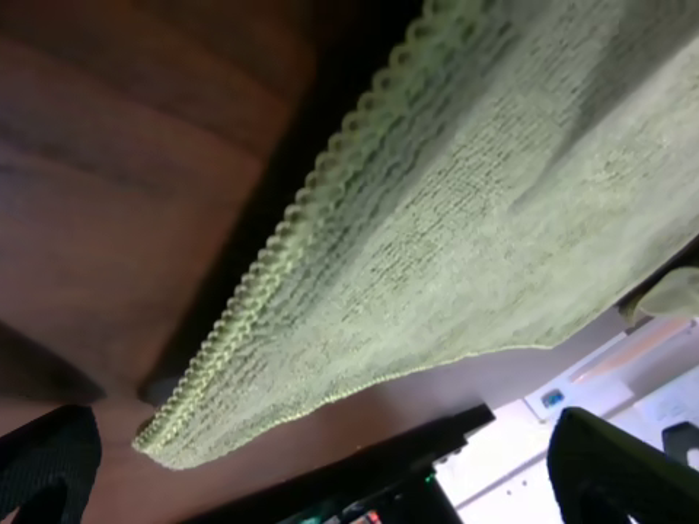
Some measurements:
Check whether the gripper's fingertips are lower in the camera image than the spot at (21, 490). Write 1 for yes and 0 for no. 0.
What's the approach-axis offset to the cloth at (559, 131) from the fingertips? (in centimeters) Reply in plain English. 3 cm forward.
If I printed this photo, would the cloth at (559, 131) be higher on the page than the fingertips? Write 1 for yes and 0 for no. 1.
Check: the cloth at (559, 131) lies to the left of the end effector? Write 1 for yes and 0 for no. 0
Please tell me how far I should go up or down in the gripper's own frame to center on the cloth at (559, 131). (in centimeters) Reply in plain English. Roughly 5 cm up.
